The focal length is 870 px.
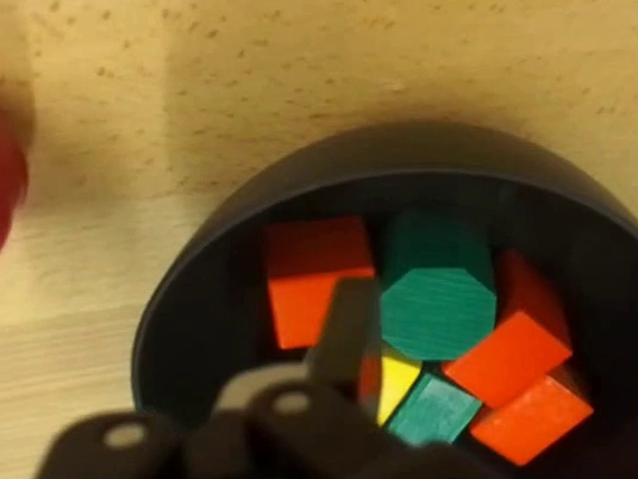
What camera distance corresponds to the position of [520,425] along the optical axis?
294mm

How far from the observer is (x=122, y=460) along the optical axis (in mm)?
103

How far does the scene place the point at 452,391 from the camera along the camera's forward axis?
0.287 meters

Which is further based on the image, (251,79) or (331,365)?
(251,79)

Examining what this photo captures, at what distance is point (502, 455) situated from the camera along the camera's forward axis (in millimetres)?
306

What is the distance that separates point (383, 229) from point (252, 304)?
4.8 cm

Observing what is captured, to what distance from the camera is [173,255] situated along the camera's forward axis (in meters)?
0.319

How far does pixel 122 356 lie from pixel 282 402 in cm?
24.7

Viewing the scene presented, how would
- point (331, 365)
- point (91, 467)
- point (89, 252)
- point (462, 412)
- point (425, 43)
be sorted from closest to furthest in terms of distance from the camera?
point (91, 467)
point (331, 365)
point (425, 43)
point (462, 412)
point (89, 252)

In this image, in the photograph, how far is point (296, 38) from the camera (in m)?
0.267

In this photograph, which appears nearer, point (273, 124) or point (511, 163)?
point (511, 163)

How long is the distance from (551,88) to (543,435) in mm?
120

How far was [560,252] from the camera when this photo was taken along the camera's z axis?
11.27 inches

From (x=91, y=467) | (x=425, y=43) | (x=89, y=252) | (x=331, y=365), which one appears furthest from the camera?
(x=89, y=252)

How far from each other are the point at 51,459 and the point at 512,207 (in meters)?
0.201

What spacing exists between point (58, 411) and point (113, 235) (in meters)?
0.094

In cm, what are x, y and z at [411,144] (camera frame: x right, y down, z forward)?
(2.5, -2.5, 23.4)

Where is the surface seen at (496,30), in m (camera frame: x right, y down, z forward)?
(0.053, -0.063, 0.259)

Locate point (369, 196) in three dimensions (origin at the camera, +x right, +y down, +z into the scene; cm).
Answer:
(1.7, -1.4, 28.2)

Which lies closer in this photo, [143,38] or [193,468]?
[193,468]

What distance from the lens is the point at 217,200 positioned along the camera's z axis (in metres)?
0.303

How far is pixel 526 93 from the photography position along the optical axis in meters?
0.270

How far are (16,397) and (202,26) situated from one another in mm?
178
